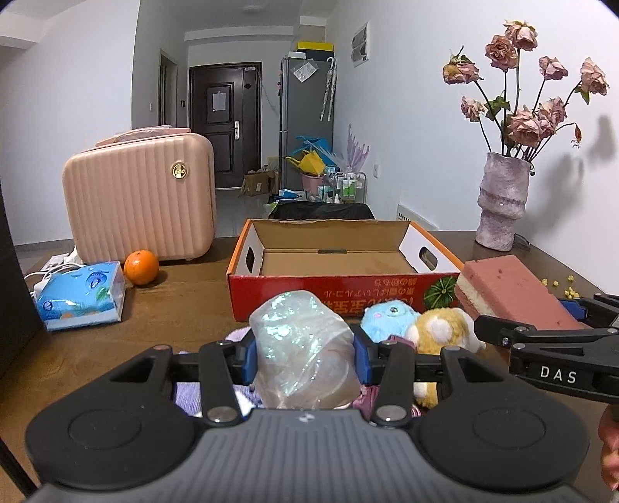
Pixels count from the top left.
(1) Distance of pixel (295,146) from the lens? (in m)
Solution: 2.83
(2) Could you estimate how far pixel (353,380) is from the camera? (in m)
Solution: 0.12
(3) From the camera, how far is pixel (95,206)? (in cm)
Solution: 42
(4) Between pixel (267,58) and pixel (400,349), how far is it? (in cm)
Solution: 489
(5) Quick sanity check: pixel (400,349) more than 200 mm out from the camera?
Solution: No
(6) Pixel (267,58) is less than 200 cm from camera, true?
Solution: No
